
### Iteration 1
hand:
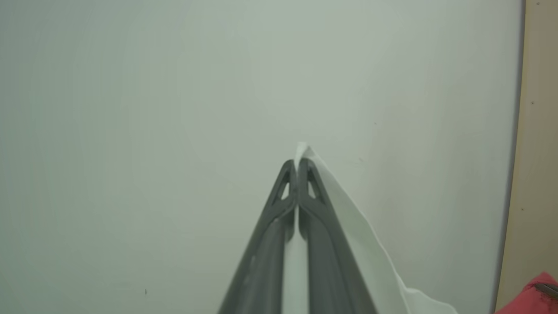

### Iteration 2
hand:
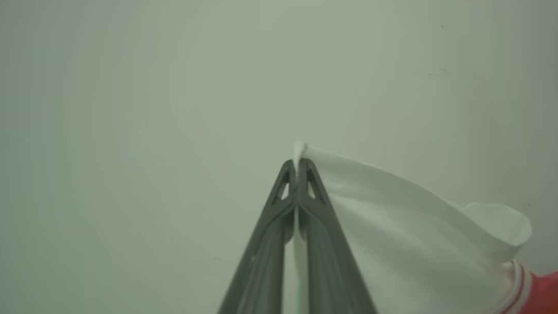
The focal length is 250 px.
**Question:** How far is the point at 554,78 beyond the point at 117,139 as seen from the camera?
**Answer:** 18.4 centimetres

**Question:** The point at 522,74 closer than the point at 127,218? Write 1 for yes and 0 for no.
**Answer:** 0

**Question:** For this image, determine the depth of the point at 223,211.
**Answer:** 35.0 centimetres

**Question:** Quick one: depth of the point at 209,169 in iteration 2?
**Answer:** 36.2 centimetres

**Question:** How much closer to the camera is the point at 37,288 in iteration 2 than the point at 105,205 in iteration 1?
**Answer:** 11.0 centimetres

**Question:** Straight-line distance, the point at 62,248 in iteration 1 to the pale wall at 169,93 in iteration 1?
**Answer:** 29.4 centimetres

